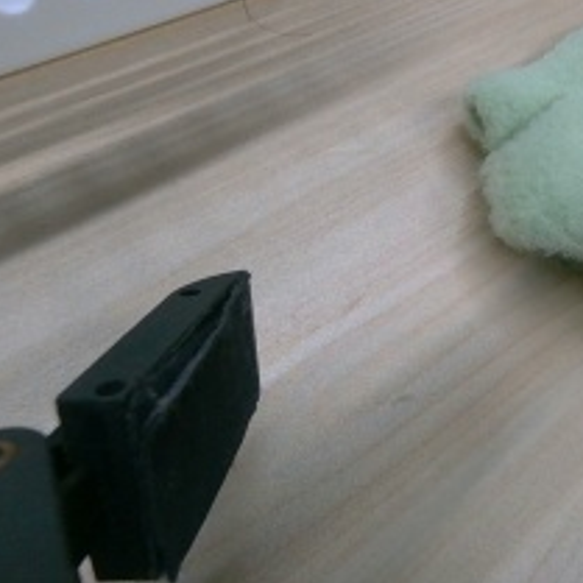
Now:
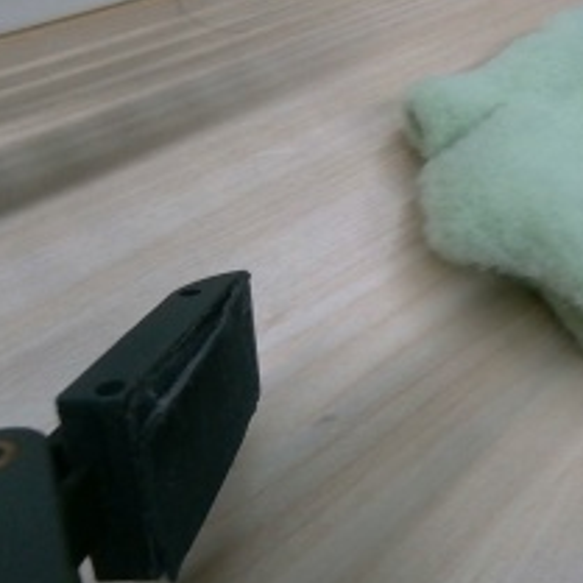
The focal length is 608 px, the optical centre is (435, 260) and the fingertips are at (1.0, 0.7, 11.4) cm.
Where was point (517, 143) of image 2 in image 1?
[577, 133]
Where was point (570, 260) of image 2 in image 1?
out of view
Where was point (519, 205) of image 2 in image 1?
out of view
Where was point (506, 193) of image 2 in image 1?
[570, 181]
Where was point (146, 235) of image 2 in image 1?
[229, 228]
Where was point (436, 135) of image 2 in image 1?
[497, 127]
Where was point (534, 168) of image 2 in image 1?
out of view
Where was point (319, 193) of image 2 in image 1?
[386, 186]
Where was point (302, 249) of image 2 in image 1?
[373, 239]
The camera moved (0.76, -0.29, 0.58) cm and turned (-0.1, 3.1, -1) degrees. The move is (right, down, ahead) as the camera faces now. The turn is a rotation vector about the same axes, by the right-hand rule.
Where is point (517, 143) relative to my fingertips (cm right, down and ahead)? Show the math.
Match in image 1: (577, 133)
Lens distortion: small
With the camera's turn undone = (577, 133) rotated by (0.1, -3.1, 1) degrees = (545, 135)
Disparity in x = 545 - 517 = 28 px
Pixels from centre = 545 - 435 = 110 px
Depth = (focal length · move right - pixels from centre · move ahead) / disparity = (608 · 0.76 - 110 · 0.58) / 28 = (462.08 - 63.8) / 28 = 398.28 / 28 = 14.2 cm
Right of the camera = (x - centre x) · depth / focal length = (517 - 435) · 14.2 / 608 = 1.9 cm
Down from the camera = (y - centre y) · depth / focal length = (143 - 260) · 14.2 / 608 = -2.7 cm
Offset = (right, down, depth) - fingertips = (1.9, -2.7, 14.2) - (1.0, 0.7, 11.4) = (0.9, -3.4, 2.8) cm
Between the fingers? no
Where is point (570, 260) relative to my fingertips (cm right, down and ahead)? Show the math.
Match in image 1: out of view, so can't triangulate
Estimated depth ≈ 12.7 cm
Right of the camera = (x - centre x) · depth / focal length = (570 - 435) · 12.7 / 608 = 2.8 cm
Down from the camera = (y - centre y) · depth / focal length = (260 - 260) · 12.7 / 608 = 0.0 cm
Offset = (right, down, depth) - fingertips = (2.8, 0.0, 12.7) - (1.0, 0.7, 11.4) = (1.8, -0.7, 1.3) cm
Between the fingers? no
